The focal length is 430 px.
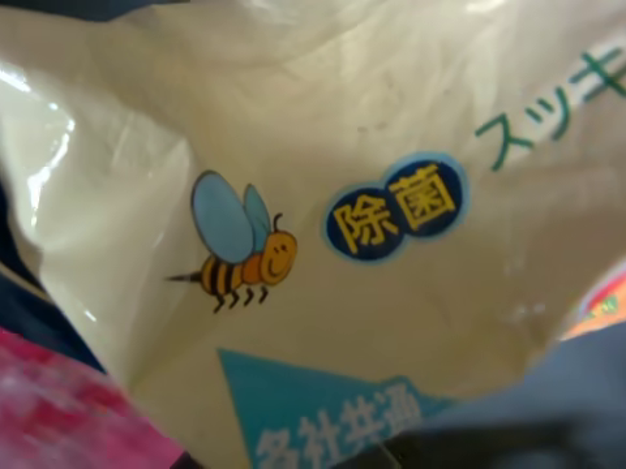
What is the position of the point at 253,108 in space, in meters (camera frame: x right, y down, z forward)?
(-0.018, -0.038, 0.127)

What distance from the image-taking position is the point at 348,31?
0.404ft

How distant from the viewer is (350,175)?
0.428 feet

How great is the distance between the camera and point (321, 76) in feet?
0.41

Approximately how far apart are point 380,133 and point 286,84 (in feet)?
0.10

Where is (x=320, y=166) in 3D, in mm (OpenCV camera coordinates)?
(2, -21, 130)

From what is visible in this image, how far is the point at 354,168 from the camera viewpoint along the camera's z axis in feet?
0.43

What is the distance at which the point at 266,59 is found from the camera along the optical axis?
0.409 ft

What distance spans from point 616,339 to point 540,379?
0.03 meters

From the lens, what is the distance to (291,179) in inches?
5.08

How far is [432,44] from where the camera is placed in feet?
0.41

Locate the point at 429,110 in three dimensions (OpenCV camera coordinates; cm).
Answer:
(3.4, -3.6, 12.7)

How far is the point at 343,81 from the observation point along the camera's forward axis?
127 millimetres

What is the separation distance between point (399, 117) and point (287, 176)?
37mm

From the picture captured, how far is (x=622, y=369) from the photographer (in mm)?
150
